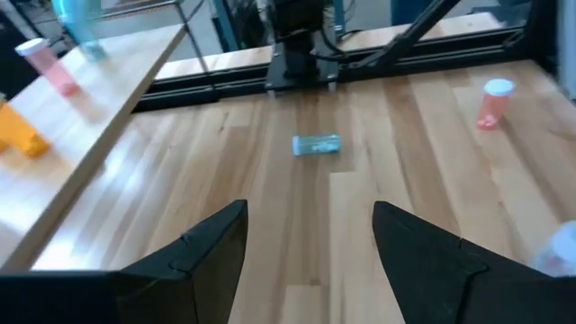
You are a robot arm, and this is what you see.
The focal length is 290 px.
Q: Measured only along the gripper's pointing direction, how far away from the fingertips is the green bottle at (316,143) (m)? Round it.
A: 0.29 m.
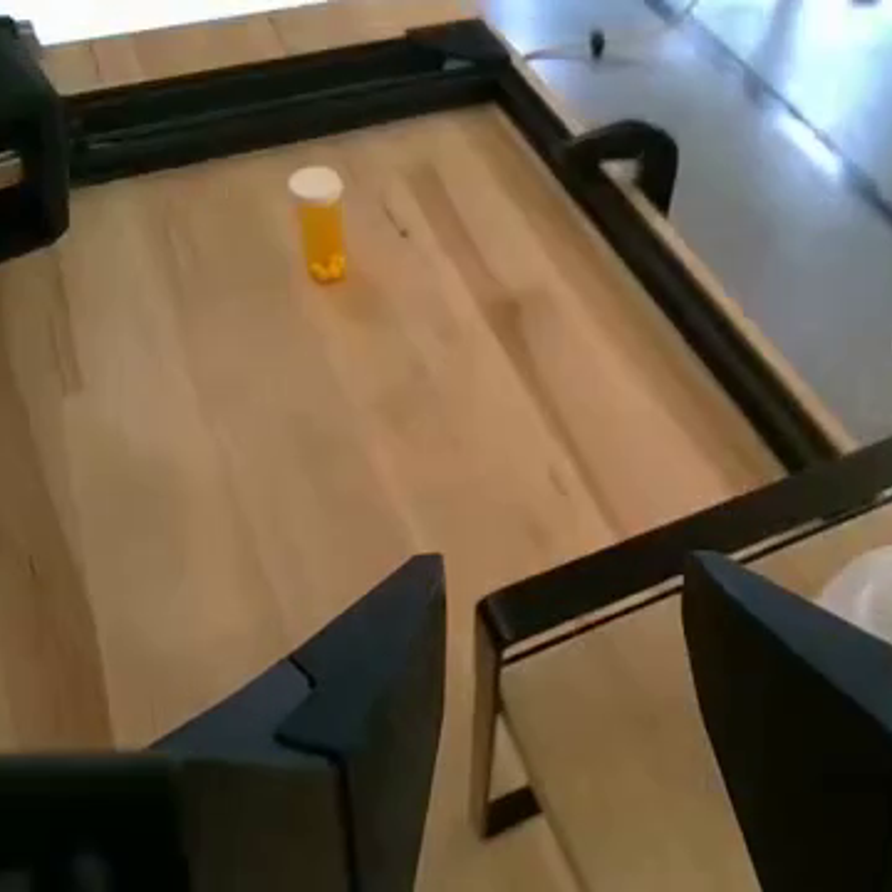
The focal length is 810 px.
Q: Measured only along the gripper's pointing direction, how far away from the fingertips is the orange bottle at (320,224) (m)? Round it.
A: 0.34 m.
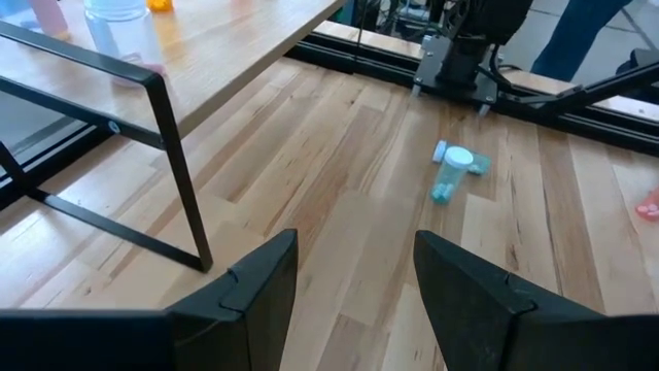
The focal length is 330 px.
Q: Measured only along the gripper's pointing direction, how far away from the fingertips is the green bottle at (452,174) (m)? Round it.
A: 0.23 m.
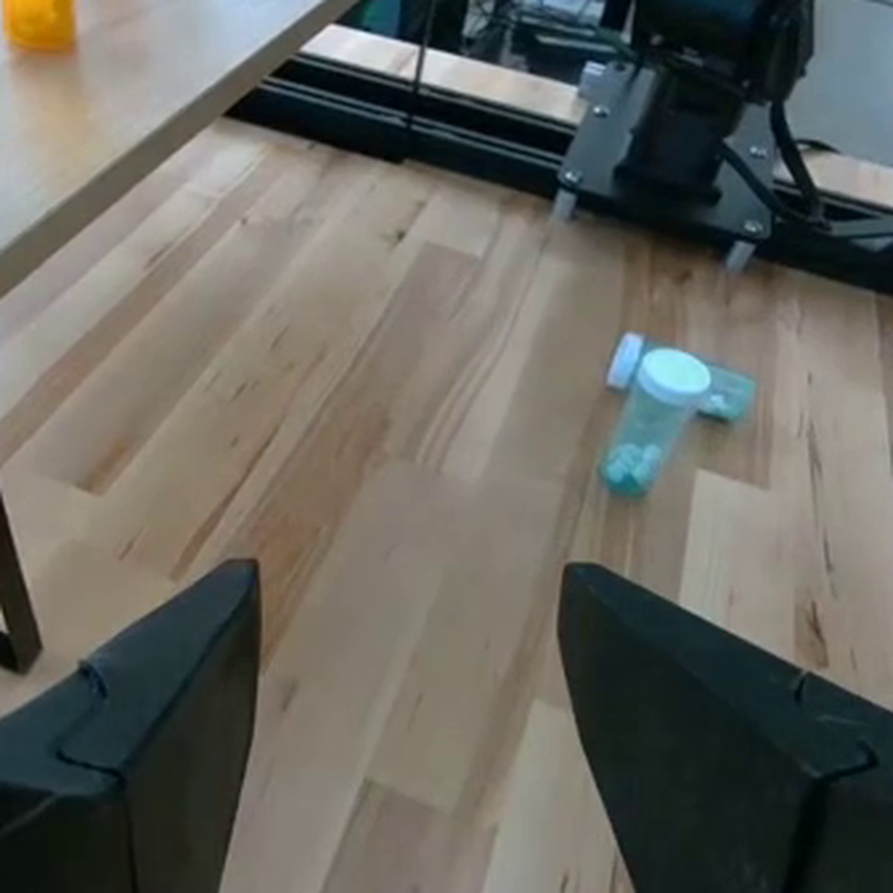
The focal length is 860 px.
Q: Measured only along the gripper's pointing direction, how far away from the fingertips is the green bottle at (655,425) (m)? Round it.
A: 0.23 m.
